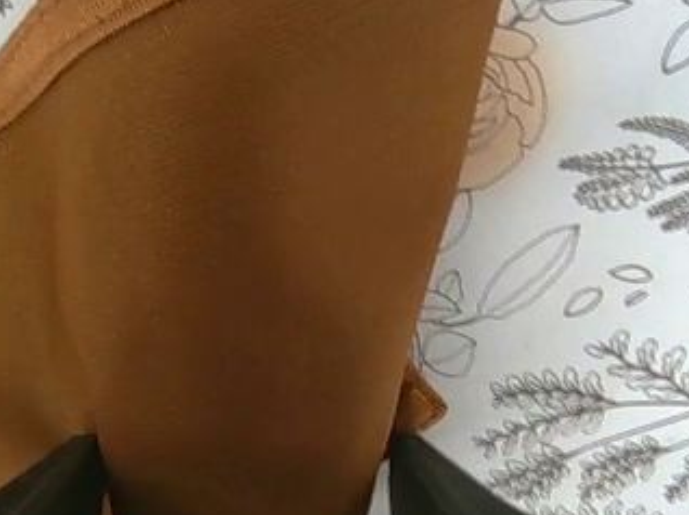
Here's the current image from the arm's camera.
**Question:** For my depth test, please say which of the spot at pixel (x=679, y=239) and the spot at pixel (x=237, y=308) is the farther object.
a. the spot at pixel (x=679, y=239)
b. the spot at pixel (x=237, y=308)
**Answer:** a

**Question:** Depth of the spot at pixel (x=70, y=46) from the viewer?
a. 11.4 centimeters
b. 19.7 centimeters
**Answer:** a

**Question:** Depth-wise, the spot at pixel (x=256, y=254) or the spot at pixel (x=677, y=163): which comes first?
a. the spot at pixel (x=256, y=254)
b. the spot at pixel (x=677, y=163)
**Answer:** a

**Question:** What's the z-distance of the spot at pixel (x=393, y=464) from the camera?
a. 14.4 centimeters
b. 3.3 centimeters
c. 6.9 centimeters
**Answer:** a

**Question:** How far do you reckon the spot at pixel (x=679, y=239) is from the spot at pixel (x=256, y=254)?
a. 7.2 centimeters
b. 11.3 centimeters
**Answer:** a

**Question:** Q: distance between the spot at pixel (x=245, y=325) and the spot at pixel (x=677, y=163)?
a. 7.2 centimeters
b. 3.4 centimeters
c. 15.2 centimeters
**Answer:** a

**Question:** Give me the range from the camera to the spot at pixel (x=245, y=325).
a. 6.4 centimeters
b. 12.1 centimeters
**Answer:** b

